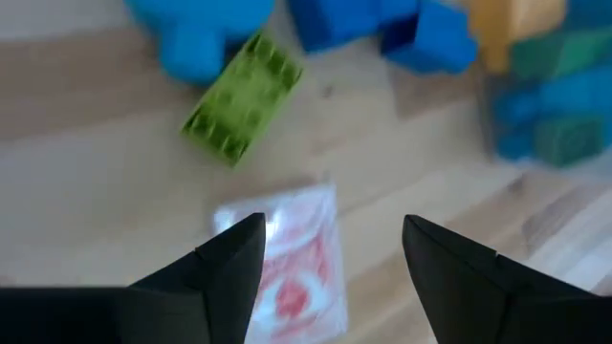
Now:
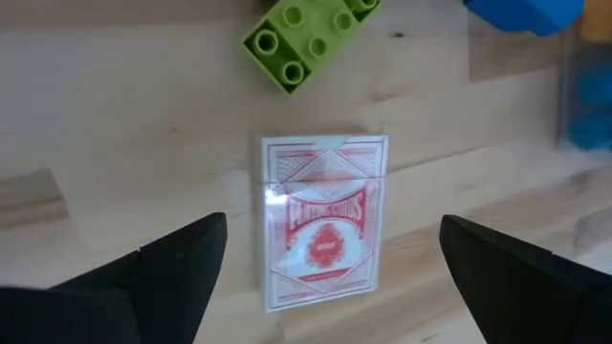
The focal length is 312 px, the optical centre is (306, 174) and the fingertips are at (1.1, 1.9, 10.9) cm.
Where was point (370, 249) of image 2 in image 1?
[335, 292]
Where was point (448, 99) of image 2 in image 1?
[383, 140]
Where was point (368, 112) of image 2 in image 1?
[313, 165]
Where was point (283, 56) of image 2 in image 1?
[222, 132]
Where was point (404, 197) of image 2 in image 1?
[359, 236]
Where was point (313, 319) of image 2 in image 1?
out of view
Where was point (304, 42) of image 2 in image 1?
[240, 116]
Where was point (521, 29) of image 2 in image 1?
[435, 70]
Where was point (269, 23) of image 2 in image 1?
[205, 106]
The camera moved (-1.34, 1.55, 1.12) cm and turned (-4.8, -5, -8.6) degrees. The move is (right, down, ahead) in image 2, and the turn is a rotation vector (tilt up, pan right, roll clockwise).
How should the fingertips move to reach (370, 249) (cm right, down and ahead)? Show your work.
Match in image 1: (335, 292)
Lens distortion: small
Without the rotation = (335, 292) rotated by (4.8, 5, 8.6) degrees = (346, 269)
Shift in x = 346 - 370 = -24 px
Pixels from centre = 346 - 306 = 40 px
Depth = (focal length * move right - pixels from centre * move ahead) / shift = (312 * (-1.34) - 40 * 1.12) / (-24) = (-418.08 - 44.8) / (-24) = -462.88 / (-24) = 19.3 cm
Right of the camera = (x - centre x) * depth / focal length = (370 - 306) * 19.3 / 312 = 4.0 cm
Down from the camera = (y - centre y) * depth / focal length = (249 - 174) * 19.3 / 312 = 4.6 cm
From the fingertips = (right, down, depth) - fingertips = (4.0, 4.6, 19.3) - (1.1, 1.9, 10.9) = (2.9, 2.7, 8.4) cm
Between the fingers? no
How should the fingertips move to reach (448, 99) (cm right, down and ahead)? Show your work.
Match in image 1: (383, 140)
Lens distortion: small
Without the rotation = (383, 140) rotated by (4.8, 5, 8.6) degrees = (420, 127)
Shift in x = 420 - 448 = -28 px
Pixels from centre = 420 - 306 = 114 px
Depth = (focal length * move right - pixels from centre * move ahead) / shift = (312 * (-1.34) - 114 * 1.12) / (-28) = (-418.08 - 127.68) / (-28) = -545.76 / (-28) = 19.5 cm
Right of the camera = (x - centre x) * depth / focal length = (448 - 306) * 19.5 / 312 = 8.9 cm
Down from the camera = (y - centre y) * depth / focal length = (99 - 174) * 19.5 / 312 = -4.7 cm
From the fingertips = (right, down, depth) - fingertips = (8.9, -4.7, 19.5) - (1.1, 1.9, 10.9) = (7.8, -6.6, 8.6) cm
Between the fingers? no
